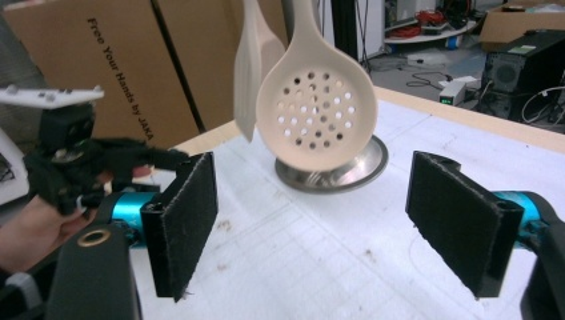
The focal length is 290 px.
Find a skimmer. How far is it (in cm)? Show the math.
Position in the image: (319, 114)
Edges: (269, 71), (376, 113)
Span in pixels = sqrt((376 - 269)**2 + (113 - 71)**2) = 115 px
Physical span ~ 9.8 cm
Depth = focal length * physical span / span in pixels = 290 * 9.8 / 115 = 24.7 cm
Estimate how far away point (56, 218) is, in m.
0.26
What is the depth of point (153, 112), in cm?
174.8
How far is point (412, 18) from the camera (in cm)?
256.4
